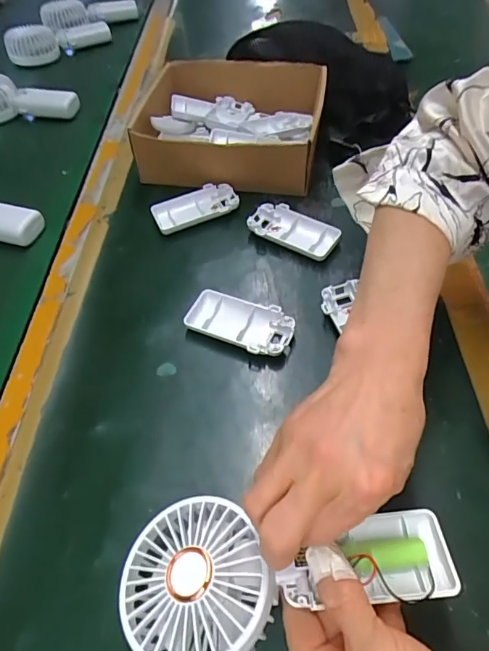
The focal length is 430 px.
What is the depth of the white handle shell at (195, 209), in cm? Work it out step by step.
Edge pixels: (155, 222), (236, 193)
Real size ≈ 9.7 cm
Size in the image = √((236 - 155)² + (222 - 193)²) = 86 px
Depth = focal length × real size / size in the image = 430 × 9.7 / 86 = 48.5 cm
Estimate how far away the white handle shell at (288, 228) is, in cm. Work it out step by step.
Edge pixels: (253, 213), (335, 248)
Real size ≈ 9.4 cm
Size in the image = √((335 - 253)² + (248 - 213)²) = 89 px
Depth = focal length × real size / size in the image = 430 × 9.4 / 89 = 45.4 cm
